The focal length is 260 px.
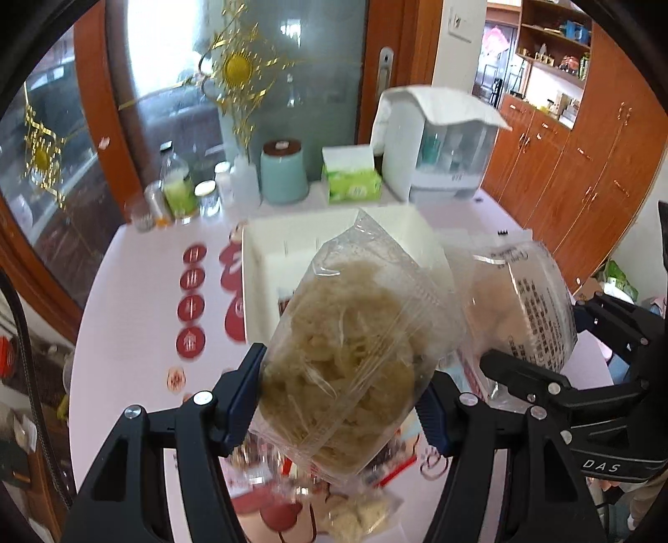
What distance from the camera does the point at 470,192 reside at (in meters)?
0.59

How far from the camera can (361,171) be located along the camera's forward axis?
561 mm

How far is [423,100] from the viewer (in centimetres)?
37.4

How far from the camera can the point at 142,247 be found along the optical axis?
0.48 metres

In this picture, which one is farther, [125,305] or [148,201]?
[148,201]

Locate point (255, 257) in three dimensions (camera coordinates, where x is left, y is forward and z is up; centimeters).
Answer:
(13.7, 44.1, 4.6)

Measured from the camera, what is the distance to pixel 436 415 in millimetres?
72

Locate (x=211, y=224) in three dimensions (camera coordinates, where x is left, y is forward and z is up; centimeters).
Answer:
(27.5, 53.0, 13.4)

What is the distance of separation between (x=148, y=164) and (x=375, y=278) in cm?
67.7

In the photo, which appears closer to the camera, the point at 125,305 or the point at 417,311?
the point at 417,311

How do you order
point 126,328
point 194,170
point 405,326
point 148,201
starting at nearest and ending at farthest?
point 405,326, point 126,328, point 148,201, point 194,170

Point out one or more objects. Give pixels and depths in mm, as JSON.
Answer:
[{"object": "pink-clothed table", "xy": [125, 292], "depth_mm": 403}]

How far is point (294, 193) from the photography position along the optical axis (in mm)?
561

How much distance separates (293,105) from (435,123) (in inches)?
13.01

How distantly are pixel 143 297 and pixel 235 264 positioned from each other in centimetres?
20.2

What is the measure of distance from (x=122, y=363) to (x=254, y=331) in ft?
0.90

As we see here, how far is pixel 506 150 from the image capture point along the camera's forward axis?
1.54 m

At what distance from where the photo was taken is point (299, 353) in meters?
0.09
